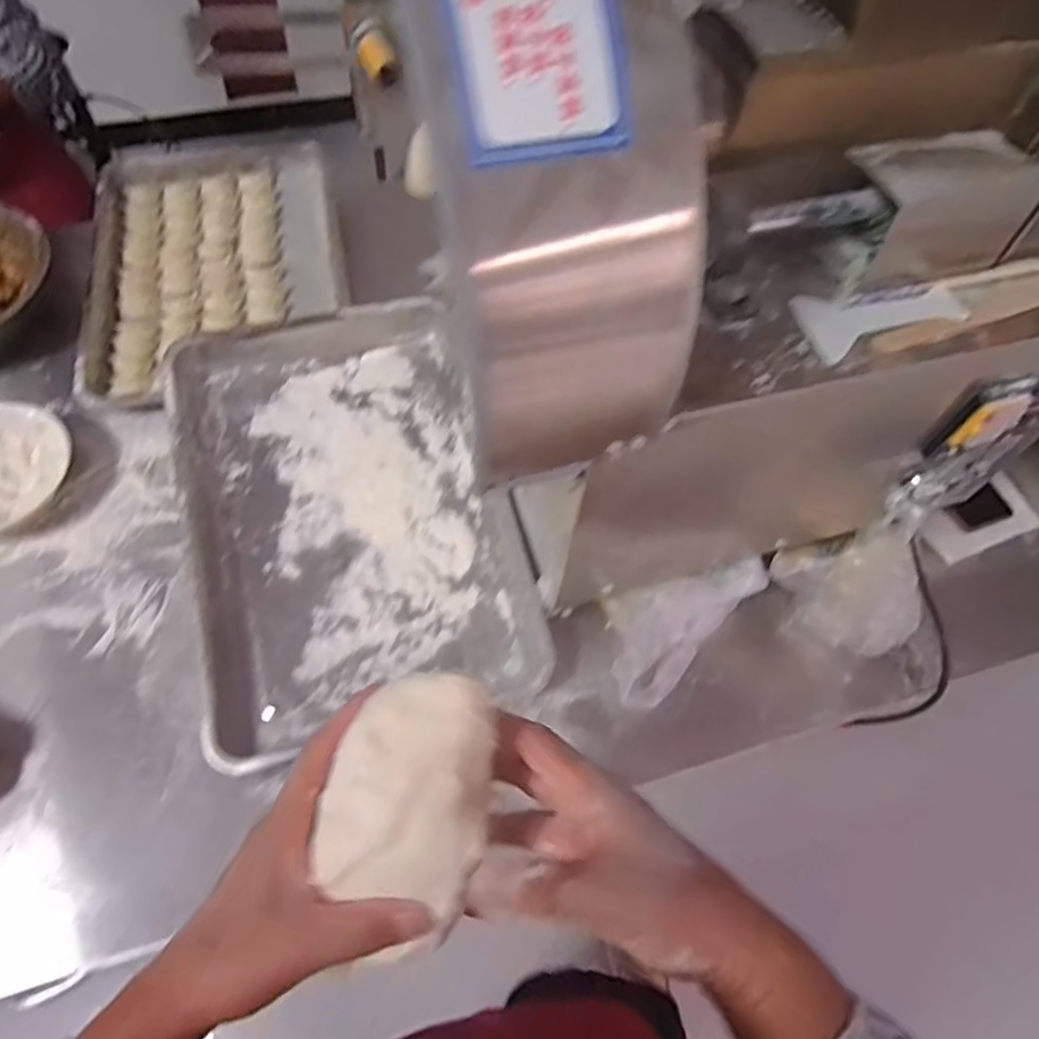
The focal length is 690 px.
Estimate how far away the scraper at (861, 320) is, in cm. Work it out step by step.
Endpoints: (795, 322), (967, 313)
Actual size ≈ 12.6 cm
Size in the image = √((967 - 795)² + (322 - 313)²) = 172 px
Distance = focal length × actual size / size in the image = 690 × 12.6 / 172 = 50.5 cm
